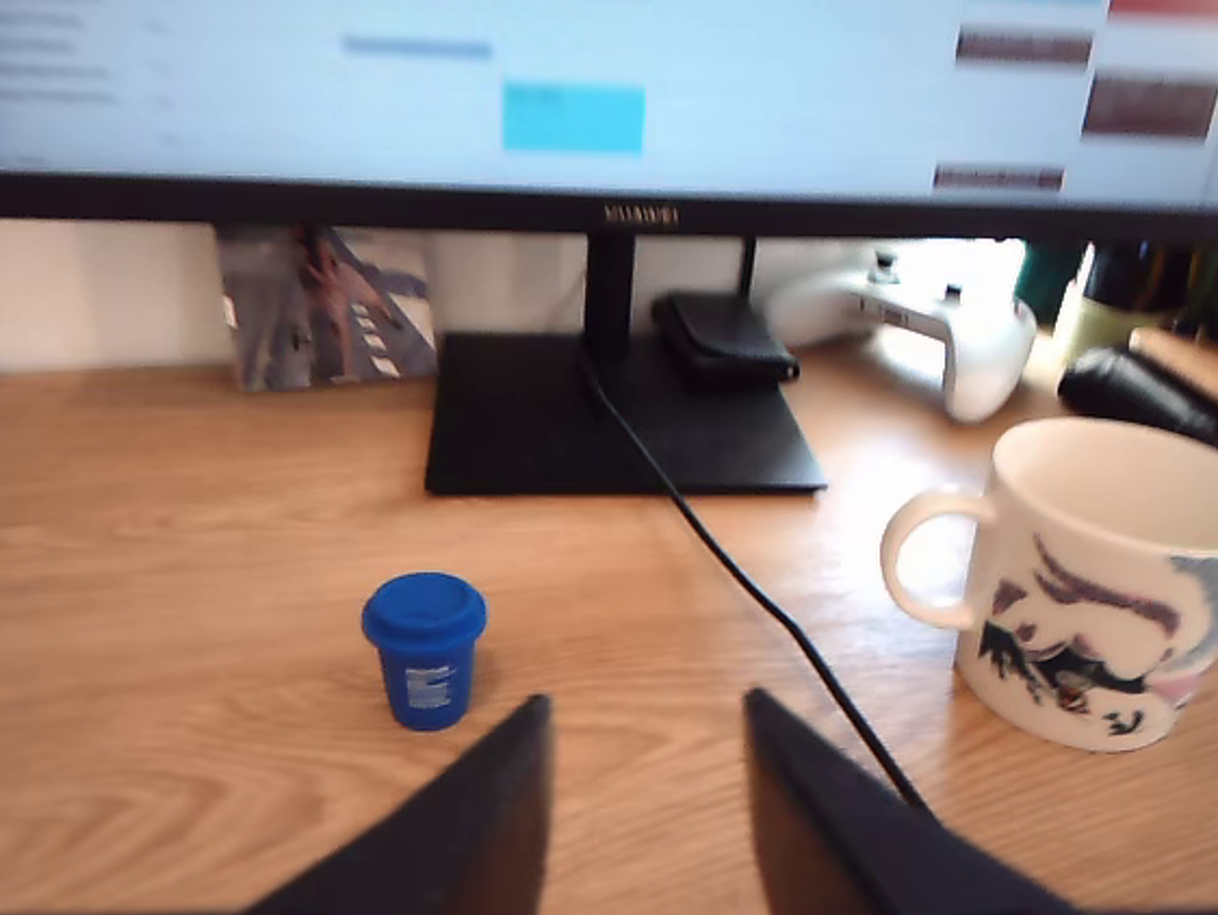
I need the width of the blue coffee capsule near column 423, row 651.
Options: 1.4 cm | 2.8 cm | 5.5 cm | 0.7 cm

2.8 cm

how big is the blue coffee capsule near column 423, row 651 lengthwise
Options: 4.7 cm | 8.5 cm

4.7 cm

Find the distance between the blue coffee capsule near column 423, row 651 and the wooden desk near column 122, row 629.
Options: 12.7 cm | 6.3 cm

12.7 cm

